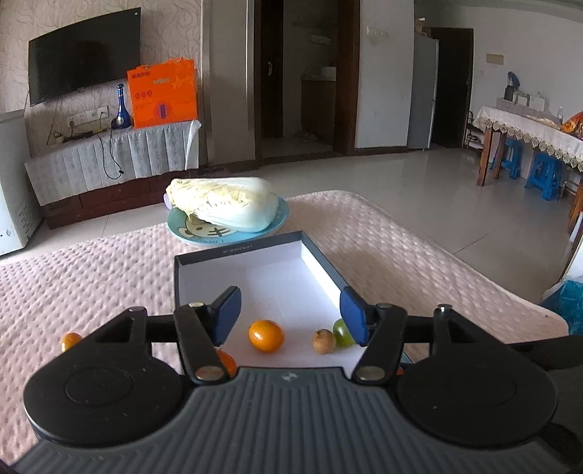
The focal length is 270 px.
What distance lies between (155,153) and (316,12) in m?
2.924

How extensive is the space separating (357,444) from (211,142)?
7.035ft

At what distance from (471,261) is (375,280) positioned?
3.990 ft

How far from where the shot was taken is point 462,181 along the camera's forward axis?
7.231 feet

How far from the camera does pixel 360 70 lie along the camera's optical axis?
2209mm

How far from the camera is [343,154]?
8.919ft

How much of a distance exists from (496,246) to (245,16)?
236.3cm

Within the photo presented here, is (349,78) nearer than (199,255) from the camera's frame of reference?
No

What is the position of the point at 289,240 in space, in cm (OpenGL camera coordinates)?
(-0.2, -1.5, -36.6)

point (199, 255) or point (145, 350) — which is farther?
point (199, 255)

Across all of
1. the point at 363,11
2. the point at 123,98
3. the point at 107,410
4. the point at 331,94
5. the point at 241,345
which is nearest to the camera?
the point at 107,410

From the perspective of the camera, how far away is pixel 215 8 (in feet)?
4.797

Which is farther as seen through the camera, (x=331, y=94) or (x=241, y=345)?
(x=331, y=94)

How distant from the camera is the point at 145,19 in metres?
1.294

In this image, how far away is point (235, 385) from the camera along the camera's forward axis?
54 mm

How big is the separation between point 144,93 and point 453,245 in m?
1.975

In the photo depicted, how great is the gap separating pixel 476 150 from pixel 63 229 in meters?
4.868

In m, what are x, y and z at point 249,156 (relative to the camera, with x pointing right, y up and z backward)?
(-0.344, 0.594, -2.185)

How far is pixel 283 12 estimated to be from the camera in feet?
8.524

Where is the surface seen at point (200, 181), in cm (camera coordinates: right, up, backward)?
(-15.0, 8.0, -43.4)

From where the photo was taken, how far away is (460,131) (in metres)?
3.255

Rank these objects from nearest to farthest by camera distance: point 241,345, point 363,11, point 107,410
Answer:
1. point 107,410
2. point 241,345
3. point 363,11

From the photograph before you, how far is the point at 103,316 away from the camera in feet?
0.877
